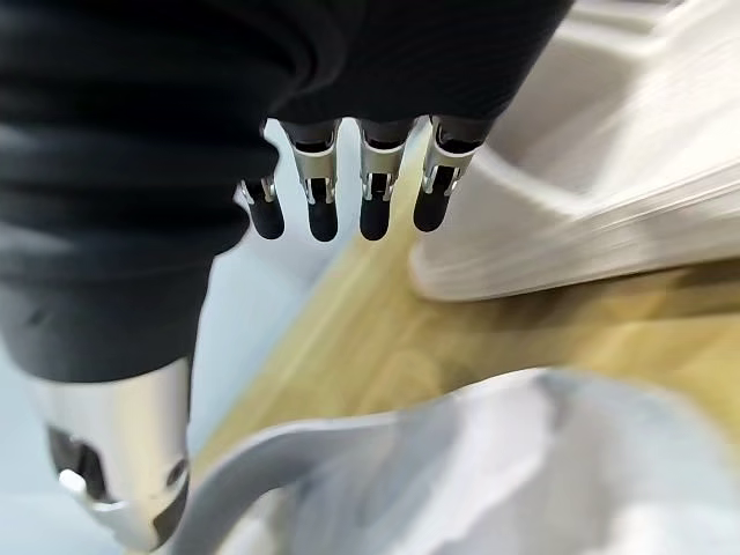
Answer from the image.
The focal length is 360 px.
### Please determine how far apart the spot at pixel (x=724, y=423) and the spot at pixel (x=674, y=228) are. Report lengths in inches. Digits only.
3.3

### Tell me the distance from the viewpoint to the spot at pixel (x=724, y=423). Report lengths in inches. Digits only.
5.8

### Identify the one closer to the camera: the spot at pixel (x=297, y=142) or the spot at pixel (x=674, y=228).
spot at pixel (x=297, y=142)

### In this picture, how far from the camera is the spot at pixel (x=575, y=527) in inches? Digits only.
5.3

### The spot at pixel (x=614, y=370) farther than the spot at pixel (x=549, y=487) by in inches? Digits only.
1.6

### Check whether the distance from the camera to the spot at pixel (x=532, y=379) exceeds 3 inches. True or false?
true

### How far would I have to move to get from the spot at pixel (x=614, y=370) to the spot at pixel (x=532, y=379) in a straight line in inches? Digits only.
1.9

